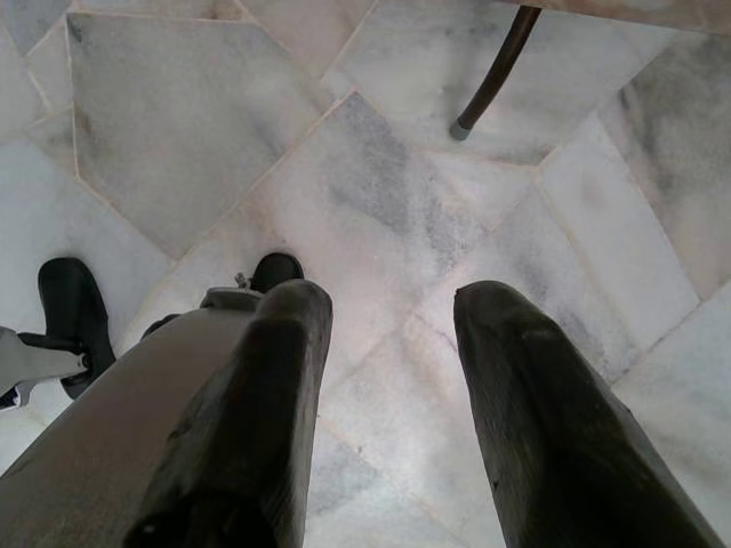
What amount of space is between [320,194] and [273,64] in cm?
18.3

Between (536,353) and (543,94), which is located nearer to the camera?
(536,353)

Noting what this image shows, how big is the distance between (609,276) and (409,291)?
29.0 cm

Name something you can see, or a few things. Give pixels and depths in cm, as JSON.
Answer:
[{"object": "dark curved stand leg", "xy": [493, 74], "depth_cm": 51.0}]

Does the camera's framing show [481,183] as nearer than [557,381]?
No

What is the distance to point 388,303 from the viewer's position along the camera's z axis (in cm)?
63.9

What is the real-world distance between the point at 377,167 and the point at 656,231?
41.1 centimetres

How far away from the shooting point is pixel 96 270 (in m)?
0.614

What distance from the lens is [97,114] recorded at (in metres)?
0.603

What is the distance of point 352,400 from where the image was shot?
64.4 cm

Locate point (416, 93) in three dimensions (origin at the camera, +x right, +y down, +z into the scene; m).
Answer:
(0.071, -0.239, 0.620)

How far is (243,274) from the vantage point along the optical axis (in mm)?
625

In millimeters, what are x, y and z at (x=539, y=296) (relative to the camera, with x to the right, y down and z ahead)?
(249, 38, 649)

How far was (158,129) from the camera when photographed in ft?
1.996

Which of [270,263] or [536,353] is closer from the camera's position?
[536,353]

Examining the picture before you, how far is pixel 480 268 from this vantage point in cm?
64.2

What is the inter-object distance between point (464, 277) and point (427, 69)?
0.947ft

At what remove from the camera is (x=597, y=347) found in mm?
662
